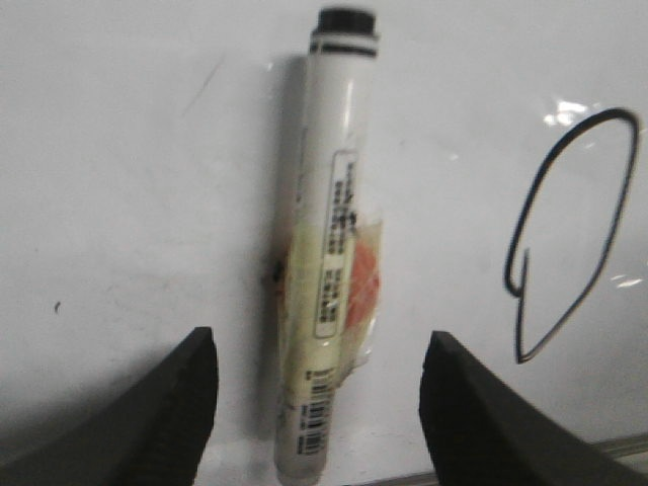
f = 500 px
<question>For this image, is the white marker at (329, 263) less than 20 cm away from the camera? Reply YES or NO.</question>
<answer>YES</answer>
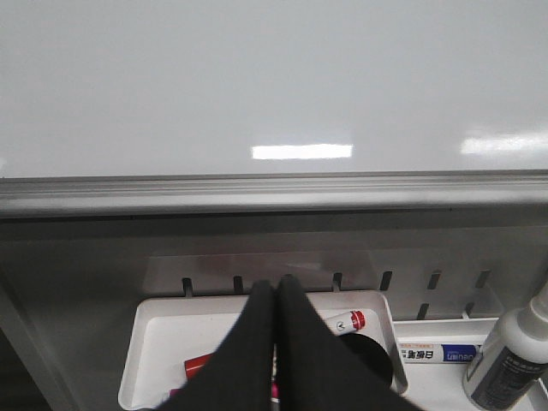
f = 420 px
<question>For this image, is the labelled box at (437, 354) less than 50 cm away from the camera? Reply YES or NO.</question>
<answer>YES</answer>
